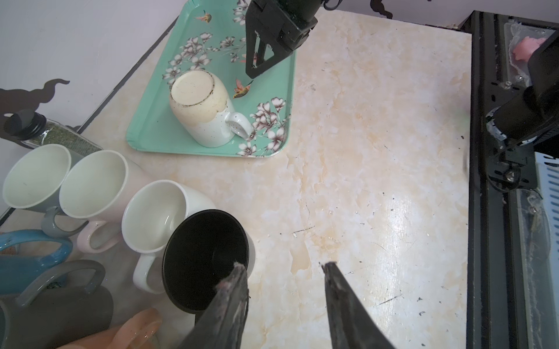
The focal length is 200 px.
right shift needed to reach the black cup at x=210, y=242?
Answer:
no
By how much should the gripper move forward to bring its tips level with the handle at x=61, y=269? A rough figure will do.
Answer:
The handle at x=61, y=269: 82 millimeters.
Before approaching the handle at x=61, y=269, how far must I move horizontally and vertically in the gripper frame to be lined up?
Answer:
It's 236 millimeters left and 100 millimeters down.
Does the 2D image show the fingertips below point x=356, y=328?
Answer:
No.
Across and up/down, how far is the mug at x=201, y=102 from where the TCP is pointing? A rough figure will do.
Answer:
Shift 113 millimeters left and 39 millimeters up.
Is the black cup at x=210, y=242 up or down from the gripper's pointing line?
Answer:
Move down.
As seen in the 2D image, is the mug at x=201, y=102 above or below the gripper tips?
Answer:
In the 2D image, the mug at x=201, y=102 is above the gripper tips.
